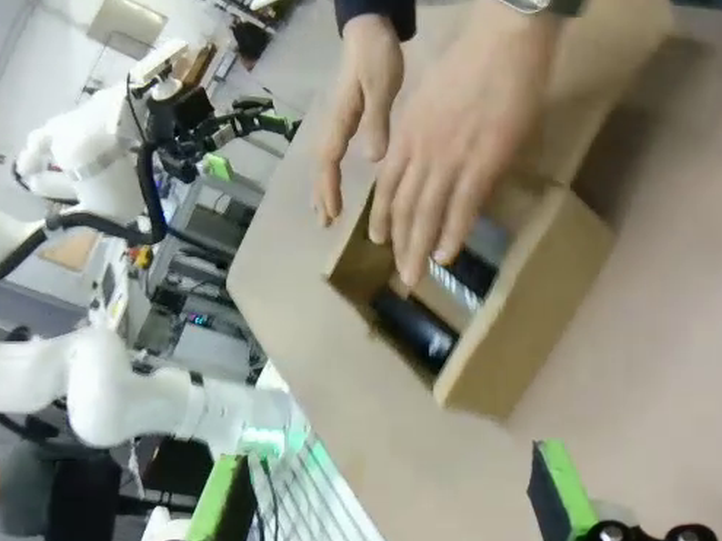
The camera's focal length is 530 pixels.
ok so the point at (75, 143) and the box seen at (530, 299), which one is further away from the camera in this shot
point at (75, 143)

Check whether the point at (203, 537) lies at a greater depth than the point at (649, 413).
No

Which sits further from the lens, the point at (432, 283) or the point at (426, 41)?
point at (426, 41)

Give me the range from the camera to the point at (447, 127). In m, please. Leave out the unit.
0.323

